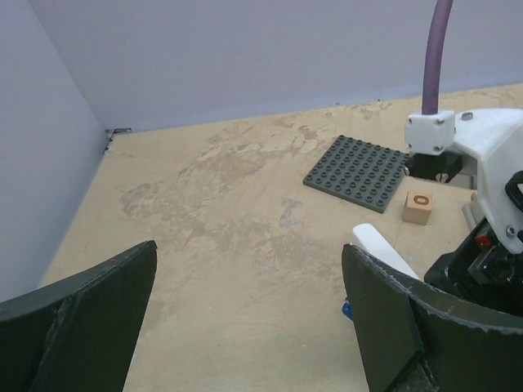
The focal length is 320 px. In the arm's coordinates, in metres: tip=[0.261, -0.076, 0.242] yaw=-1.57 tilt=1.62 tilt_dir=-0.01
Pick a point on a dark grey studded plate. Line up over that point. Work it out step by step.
Dark grey studded plate: pixel (360, 171)
Spot straight below the gripper: (290, 386)
Offset right in the image ≈ 0.126 m
Offset up in the image ≈ 0.281 m
Image right, in the arm's axes = (cos(yaw), sin(yaw)) = (cos(-1.57), sin(-1.57)) = (0.001, -1.000)
Image up, in the arm's axes = (-sin(yaw), cos(yaw)) = (1.000, 0.001)
Move = offset right × image right + offset up × image up = 0.126 × (0.001, -1.000) + 0.281 × (1.000, 0.001) = (0.281, -0.126) m
Target = tip + move = (0.261, -0.076) + (0.281, -0.126) = (0.542, -0.202) m
Length of the move = √(0.281² + (-0.126)²) = 0.308 m
Lined up to begin with (within 0.02 m)? 0.308 ≥ 0.02, so no
